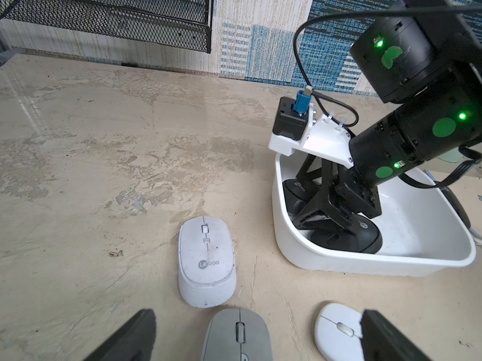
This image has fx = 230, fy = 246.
<question>In the wrist image, what vertical offset does the grey mouse have from the end effector's pointing axis? A rough figure will do.</question>
<answer>I'd say 10 centimeters down.</answer>
<question>Do we move right or left to line up with the grey mouse?</question>
<answer>I'd say left.</answer>
<question>How much farther forward along the gripper's pointing direction is the grey mouse than the fingertips? A rough figure will do.</question>
<answer>The grey mouse: 4 centimeters.</answer>
